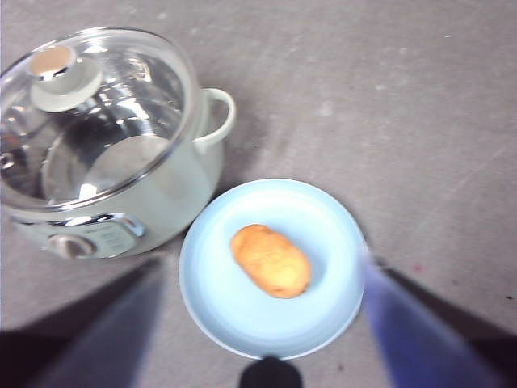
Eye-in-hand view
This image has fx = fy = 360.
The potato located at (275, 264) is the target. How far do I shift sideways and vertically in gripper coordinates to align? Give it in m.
Move the gripper 0.011 m right and 0.119 m down.
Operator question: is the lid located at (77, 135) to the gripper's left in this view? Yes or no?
yes
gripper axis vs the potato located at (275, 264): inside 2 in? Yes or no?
no
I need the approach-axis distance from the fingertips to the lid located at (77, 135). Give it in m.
0.347 m along the approach axis.
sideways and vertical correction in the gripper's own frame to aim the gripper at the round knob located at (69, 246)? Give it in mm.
Go 185 mm left and 100 mm down.
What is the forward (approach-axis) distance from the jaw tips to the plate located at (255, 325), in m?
Something like 0.186 m.
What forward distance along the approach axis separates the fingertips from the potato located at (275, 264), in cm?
About 18.6 cm.
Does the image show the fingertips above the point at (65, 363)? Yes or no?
Yes.
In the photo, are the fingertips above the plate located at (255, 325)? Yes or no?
Yes.
